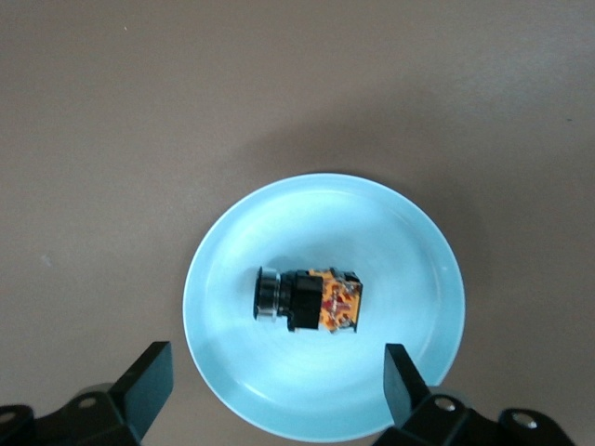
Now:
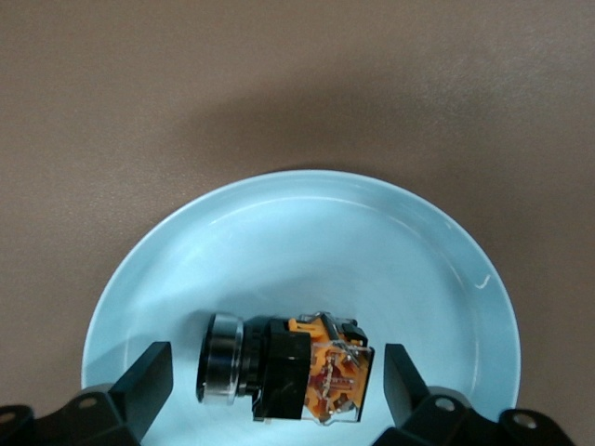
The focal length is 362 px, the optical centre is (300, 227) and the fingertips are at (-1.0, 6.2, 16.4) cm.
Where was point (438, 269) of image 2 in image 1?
[407, 237]
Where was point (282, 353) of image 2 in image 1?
[305, 287]
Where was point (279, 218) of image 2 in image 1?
[301, 206]
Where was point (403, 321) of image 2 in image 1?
[385, 271]
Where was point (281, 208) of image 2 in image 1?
[302, 199]
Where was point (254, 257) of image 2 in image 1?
[286, 231]
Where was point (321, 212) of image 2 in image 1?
[328, 201]
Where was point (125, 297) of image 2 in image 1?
[207, 260]
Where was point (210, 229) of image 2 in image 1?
[257, 214]
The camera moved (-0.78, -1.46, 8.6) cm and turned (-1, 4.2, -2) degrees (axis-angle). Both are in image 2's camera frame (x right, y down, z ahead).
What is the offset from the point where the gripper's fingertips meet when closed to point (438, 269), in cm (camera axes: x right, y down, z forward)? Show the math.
In image 1: (407, 237)
Lens distortion: small
With the camera's turn undone = (407, 237) rotated by (1, -4.2, 2) degrees = (378, 234)
Disparity in x = 378 − 438 = -60 px
Pixels from centre = 378 − 300 = 78 px
Depth = (focal length × move right − pixels from centre × move ahead) ÷ disparity = (362 × (-0.78) − 78 × 8.6) ÷ (-60) = (-282.36 − 670.8) ÷ (-60) = -953.16 ÷ (-60) = 15.9 cm
Right of the camera = (x − centre x) × depth ÷ focal length = (438 − 300) × 15.9 ÷ 362 = 6.1 cm
Down from the camera = (y − centre y) × depth ÷ focal length = (269 − 227) × 15.9 ÷ 362 = 1.8 cm
Offset = (right, down, depth) − fingertips = (6.1, 1.8, 15.9) − (-1.0, 6.2, 16.4) = (7.1, -4.4, -0.5) cm
Would closing now pinch that exact spot? no
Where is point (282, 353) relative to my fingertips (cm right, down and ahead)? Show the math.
In image 1: (305, 287)
Lens distortion: small
With the camera's turn undone = (305, 287) rotated by (1, -4.2, 2) degrees = (276, 280)
Disparity in y = 280 − 353 = -73 px
Pixels from centre = 280 − 227 = 53 px
Depth = (focal length × move down − pixels from centre × move ahead) ÷ disparity = (362 × (-1.46) − 53 × 8.6) ÷ (-73) = (-528.52 − 455.8) ÷ (-73) = -984.32 ÷ (-73) = 13.5 cm
Right of the camera = (x − centre x) × depth ÷ focal length = (282 − 300) × 13.5 ÷ 362 = -0.7 cm
Down from the camera = (y − centre y) × depth ÷ focal length = (353 − 227) × 13.5 ÷ 362 = 4.7 cm
Offset = (right, down, depth) − fingertips = (-0.7, 4.7, 13.5) − (-1.0, 6.2, 16.4) = (0.3, -1.5, -2.9) cm
Would closing now pinch that exact spot? maybe
